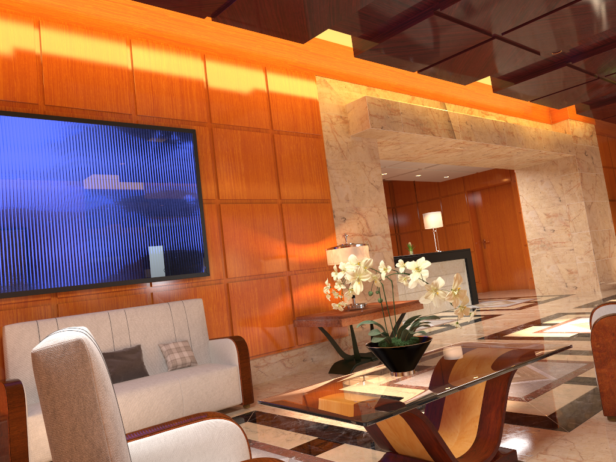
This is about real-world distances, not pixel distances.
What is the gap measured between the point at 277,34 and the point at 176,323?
2781mm

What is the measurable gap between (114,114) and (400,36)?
288 centimetres

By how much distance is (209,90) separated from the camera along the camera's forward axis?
555 cm

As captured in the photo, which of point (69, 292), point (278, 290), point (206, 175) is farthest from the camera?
point (278, 290)

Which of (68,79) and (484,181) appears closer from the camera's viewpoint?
(68,79)

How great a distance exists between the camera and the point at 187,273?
4.97 meters

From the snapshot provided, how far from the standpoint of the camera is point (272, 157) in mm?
5950

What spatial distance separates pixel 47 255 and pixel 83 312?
21.5 inches

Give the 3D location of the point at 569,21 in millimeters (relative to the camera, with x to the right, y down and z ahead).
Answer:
(2708, -1947, 5510)

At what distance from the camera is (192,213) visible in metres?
5.12

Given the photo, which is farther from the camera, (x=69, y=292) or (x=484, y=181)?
(x=484, y=181)

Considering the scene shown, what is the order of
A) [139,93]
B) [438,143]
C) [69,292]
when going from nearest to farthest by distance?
[69,292], [139,93], [438,143]

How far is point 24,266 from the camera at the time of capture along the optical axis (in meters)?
4.09

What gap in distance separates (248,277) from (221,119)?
1.67 meters

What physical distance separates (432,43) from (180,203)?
311cm

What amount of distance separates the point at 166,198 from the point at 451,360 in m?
3.12

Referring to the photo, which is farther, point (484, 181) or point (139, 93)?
point (484, 181)

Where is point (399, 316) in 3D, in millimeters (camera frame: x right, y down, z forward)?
(1190, 1390, 6959)

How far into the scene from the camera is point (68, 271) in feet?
14.1

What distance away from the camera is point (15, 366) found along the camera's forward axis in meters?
3.73

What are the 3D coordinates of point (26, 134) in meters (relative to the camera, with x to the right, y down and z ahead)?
(-2.25, -0.60, 4.26)

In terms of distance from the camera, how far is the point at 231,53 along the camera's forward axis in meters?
5.86

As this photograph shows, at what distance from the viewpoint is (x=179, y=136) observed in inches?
203
